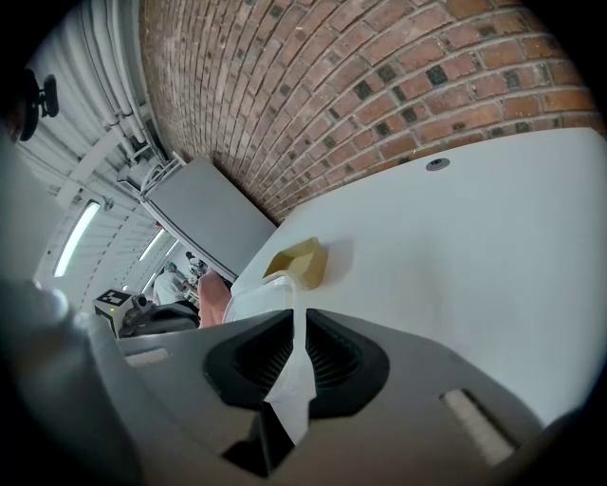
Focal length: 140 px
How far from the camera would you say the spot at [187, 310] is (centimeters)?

19.5 centimeters

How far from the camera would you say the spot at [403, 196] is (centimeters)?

25.9 centimeters

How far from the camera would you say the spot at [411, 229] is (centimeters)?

19.9 centimeters

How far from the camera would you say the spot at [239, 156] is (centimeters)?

77.0 centimeters

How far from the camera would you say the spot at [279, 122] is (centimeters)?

46.5 centimeters

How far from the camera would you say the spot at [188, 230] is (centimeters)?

79.7 centimeters

